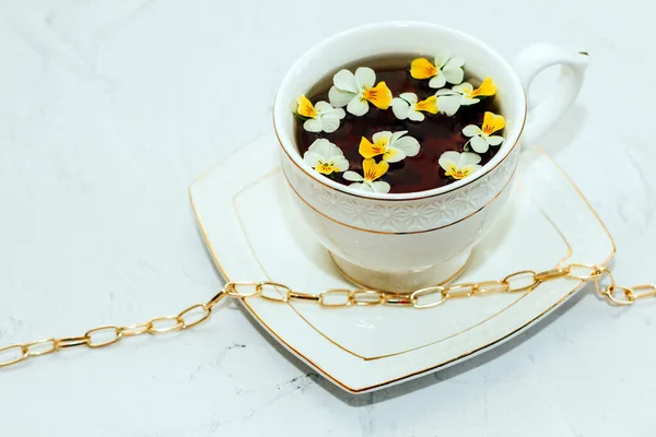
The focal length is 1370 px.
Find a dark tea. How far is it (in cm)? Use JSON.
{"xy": [400, 122], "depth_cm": 48.7}
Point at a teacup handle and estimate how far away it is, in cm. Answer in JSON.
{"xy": [560, 91], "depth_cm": 49.5}
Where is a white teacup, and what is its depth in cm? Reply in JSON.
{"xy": [429, 214], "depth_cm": 45.6}
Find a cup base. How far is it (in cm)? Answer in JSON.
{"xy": [401, 278], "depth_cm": 51.1}
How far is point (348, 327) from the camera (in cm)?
49.2
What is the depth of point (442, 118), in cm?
48.8
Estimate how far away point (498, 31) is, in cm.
63.1
